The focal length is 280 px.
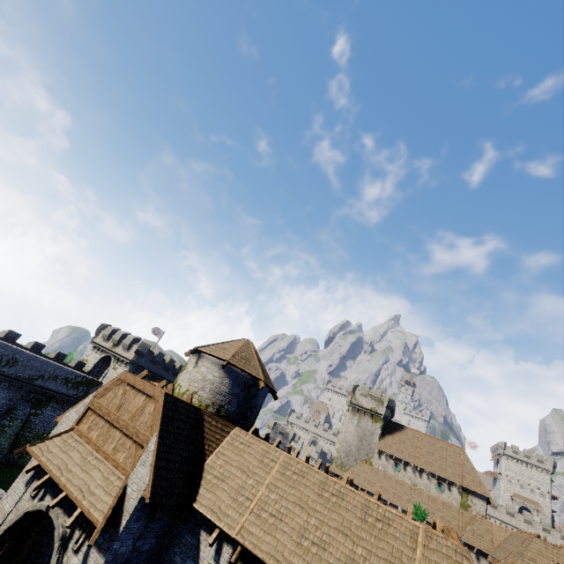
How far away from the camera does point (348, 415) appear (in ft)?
166

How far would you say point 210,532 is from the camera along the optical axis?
37.2 feet

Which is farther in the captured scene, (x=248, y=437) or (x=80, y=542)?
(x=248, y=437)

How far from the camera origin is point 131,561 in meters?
10.4

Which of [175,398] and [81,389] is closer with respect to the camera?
[175,398]

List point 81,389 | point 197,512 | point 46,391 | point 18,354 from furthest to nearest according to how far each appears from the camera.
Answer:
point 81,389
point 46,391
point 18,354
point 197,512

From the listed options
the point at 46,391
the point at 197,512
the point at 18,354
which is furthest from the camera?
the point at 46,391

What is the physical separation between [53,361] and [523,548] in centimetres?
5212

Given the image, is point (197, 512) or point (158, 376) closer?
point (197, 512)

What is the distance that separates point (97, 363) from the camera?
3997 centimetres

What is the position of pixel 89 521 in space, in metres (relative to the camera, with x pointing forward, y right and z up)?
(10.10, -6.90, -8.57)

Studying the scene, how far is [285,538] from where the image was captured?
10.4 m

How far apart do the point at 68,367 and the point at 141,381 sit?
2895cm

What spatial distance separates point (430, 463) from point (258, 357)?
40.9 metres

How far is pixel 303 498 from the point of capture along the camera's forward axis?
11.7 m

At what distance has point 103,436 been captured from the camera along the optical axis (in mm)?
12109

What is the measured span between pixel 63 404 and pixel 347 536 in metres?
37.6

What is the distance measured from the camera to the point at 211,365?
16344 millimetres

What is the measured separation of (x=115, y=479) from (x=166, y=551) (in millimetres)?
3929

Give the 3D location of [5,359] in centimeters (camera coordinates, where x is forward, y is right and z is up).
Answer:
(2833, -2775, -775)

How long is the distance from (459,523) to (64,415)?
47616 mm

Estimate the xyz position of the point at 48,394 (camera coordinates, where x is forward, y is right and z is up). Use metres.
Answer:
(32.19, -26.71, -12.82)

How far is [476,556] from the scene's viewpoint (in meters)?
32.2
